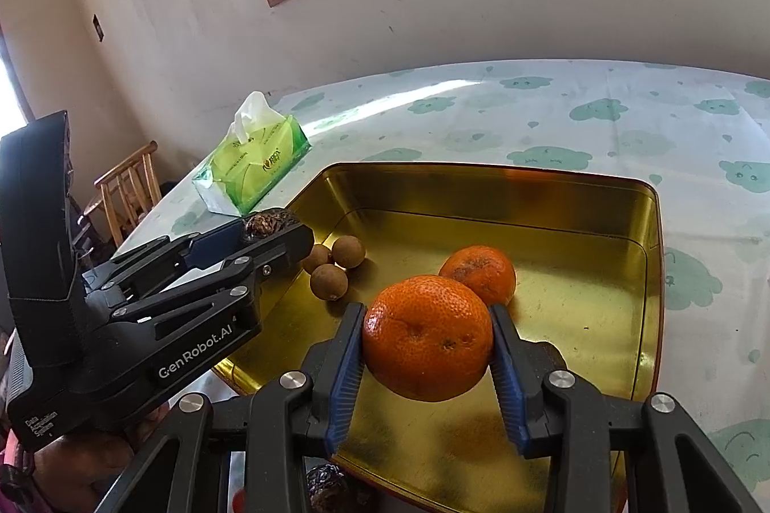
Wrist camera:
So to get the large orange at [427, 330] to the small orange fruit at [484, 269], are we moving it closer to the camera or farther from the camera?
Farther.

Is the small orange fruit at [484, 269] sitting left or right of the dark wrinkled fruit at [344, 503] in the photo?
Right.

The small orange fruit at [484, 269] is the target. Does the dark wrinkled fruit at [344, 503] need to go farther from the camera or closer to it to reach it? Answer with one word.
Farther.

